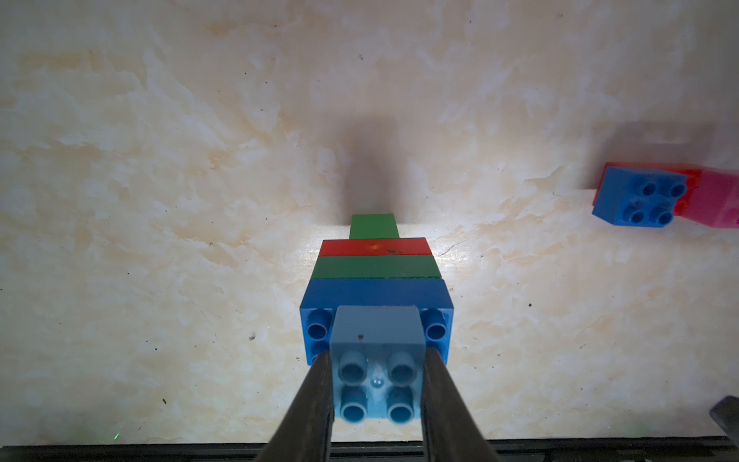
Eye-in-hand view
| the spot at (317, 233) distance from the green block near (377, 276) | 89 millimetres. |
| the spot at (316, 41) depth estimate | 155 millimetres. |
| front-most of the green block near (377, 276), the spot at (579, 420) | The green block near (377, 276). |
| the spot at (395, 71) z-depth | 162 millimetres. |
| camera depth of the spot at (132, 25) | 149 millimetres. |
